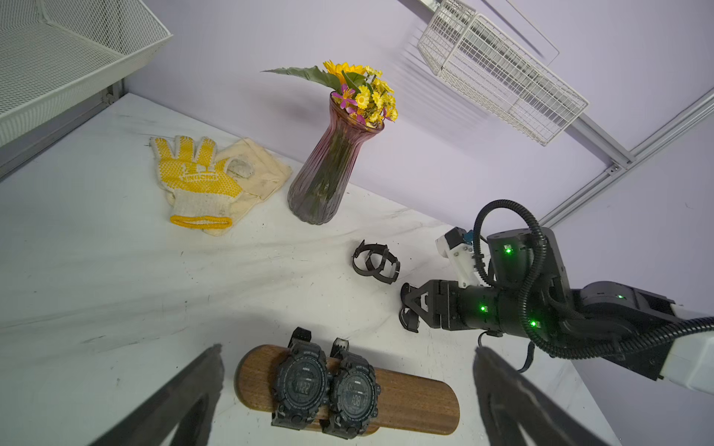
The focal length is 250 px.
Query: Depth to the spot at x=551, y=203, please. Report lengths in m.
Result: around 0.799m
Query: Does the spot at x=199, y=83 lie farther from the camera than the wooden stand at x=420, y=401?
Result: yes
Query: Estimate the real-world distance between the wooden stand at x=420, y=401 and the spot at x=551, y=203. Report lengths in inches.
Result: around 31.5in
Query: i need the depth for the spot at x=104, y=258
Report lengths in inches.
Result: around 11.6in
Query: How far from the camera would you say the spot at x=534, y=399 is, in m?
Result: around 0.070m
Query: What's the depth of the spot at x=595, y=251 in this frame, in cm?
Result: around 70.9cm
